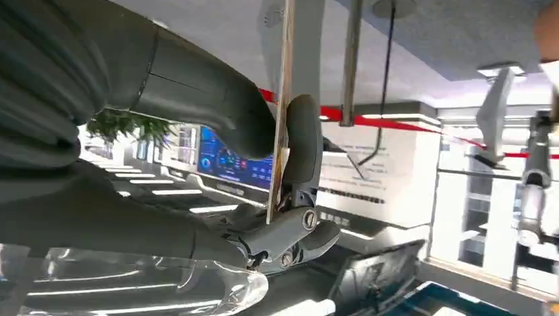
farther one between the point at (310,34) and the point at (343,172)	the point at (343,172)
distance camera to the point at (406,221)	15.5ft
the point at (498,88) distance from viewpoint	9.3ft
nearer item, the point at (490,121) vs the point at (378,218)	the point at (490,121)
sensor-to-point at (414,172) distance	15.6ft
